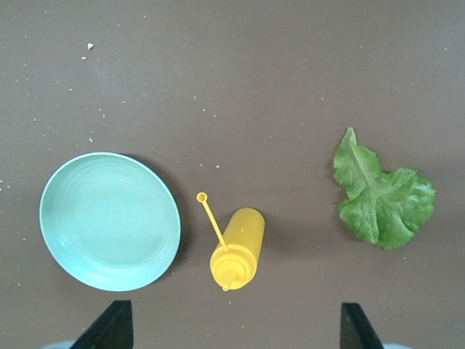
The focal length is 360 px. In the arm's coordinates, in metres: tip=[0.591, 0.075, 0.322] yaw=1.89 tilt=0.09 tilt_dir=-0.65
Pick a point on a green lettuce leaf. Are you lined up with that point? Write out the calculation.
Green lettuce leaf: pixel (386, 208)
Going straight down, the gripper lands at: (271, 185)
Gap right in the image ≈ 0.151 m
Gap up in the image ≈ -0.028 m
Image right, in the arm's axes = (cos(yaw), sin(yaw)) = (cos(1.89), sin(1.89)) = (-0.314, 0.949)
Image up, in the arm's axes = (-sin(yaw), cos(yaw)) = (-0.949, -0.314)
Move = gap right × image right + gap up × image up = 0.151 × (-0.314, 0.949) + (-0.028) × (-0.949, -0.314) = (-0.021, 0.152) m
Goal = tip + move = (0.591, 0.075) + (-0.021, 0.152) = (0.570, 0.227) m
Distance to move = √((-0.021)² + 0.152²) = 0.153 m
Lined up (within 0.02 m)? 0.153 ≥ 0.02, so no
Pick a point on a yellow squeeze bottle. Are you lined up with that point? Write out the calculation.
Yellow squeeze bottle: pixel (235, 257)
Going straight down, the gripper lands at: (271, 185)
Gap right in the image ≈ -0.029 m
Gap up in the image ≈ -0.045 m
Image right, in the arm's axes = (cos(yaw), sin(yaw)) = (cos(1.89), sin(1.89)) = (-0.314, 0.949)
Image up, in the arm's axes = (-sin(yaw), cos(yaw)) = (-0.949, -0.314)
Move = gap right × image right + gap up × image up = -0.029 × (-0.314, 0.949) + (-0.045) × (-0.949, -0.314) = (0.052, -0.013) m
Goal = tip + move = (0.591, 0.075) + (0.052, -0.013) = (0.643, 0.062) m
Distance to move = √(0.052² + (-0.013)²) = 0.054 m
Lined up (within 0.02 m)? 0.054 ≥ 0.02, so no
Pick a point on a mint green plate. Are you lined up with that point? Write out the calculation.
Mint green plate: pixel (110, 228)
Going straight down, the gripper lands at: (271, 185)
Gap right in the image ≈ -0.229 m
Gap up in the image ≈ -0.062 m
Image right, in the arm's axes = (cos(yaw), sin(yaw)) = (cos(1.89), sin(1.89)) = (-0.314, 0.949)
Image up, in the arm's axes = (-sin(yaw), cos(yaw)) = (-0.949, -0.314)
Move = gap right × image right + gap up × image up = -0.229 × (-0.314, 0.949) + (-0.062) × (-0.949, -0.314) = (0.131, -0.198) m
Goal = tip + move = (0.591, 0.075) + (0.131, -0.198) = (0.722, -0.123) m
Distance to move = √(0.131² + (-0.198)²) = 0.237 m
Lined up (within 0.02 m)? 0.237 ≥ 0.02, so no
